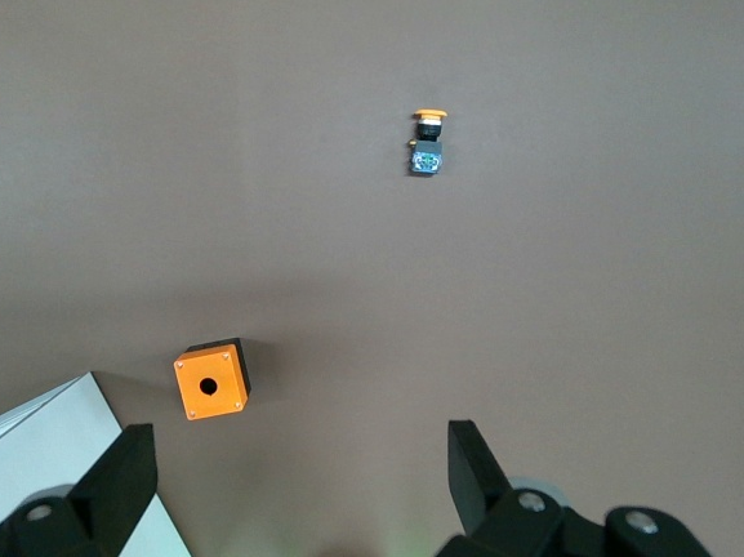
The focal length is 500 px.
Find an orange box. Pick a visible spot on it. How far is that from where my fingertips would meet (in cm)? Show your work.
Where the fingertips would meet: pixel (301, 431), depth ≈ 16.4 cm
Orange box: pixel (212, 375), depth ≈ 61.2 cm
Ahead = object depth - fingertip depth = 61.2 - 16.4 = 44.8 cm
Right of the fingertips ≈ -13.9 cm
Down from the fingertips ≈ 9.5 cm
Straight-line distance = √(ahead² + right² + down²) = √(44.8² + (-13.9)² + 9.5²) = 47.9 cm
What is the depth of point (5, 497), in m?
0.453
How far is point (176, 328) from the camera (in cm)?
66.9
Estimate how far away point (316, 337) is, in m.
0.667
